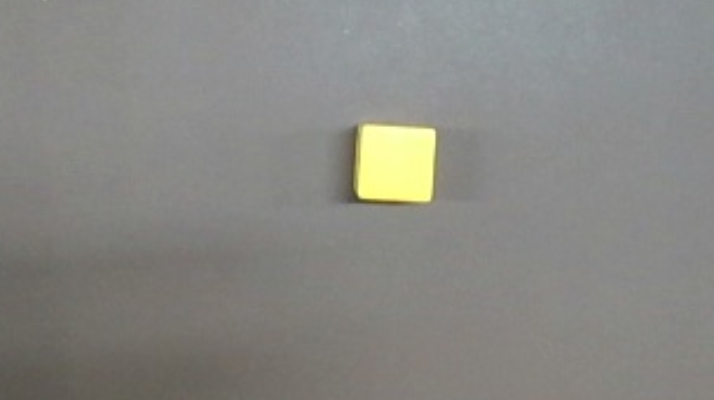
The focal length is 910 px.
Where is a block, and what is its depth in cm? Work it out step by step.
Location: (392, 160)
Edge pixels: (357, 163), (434, 163)
Size in the image = 434 - 357 = 77 px
True size ≈ 5.3 cm
Depth = focal length * true size / size in the image = 910 * 5.3 / 77 = 62.6 cm
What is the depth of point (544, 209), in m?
0.66
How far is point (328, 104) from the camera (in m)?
0.65
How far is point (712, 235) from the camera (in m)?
0.66
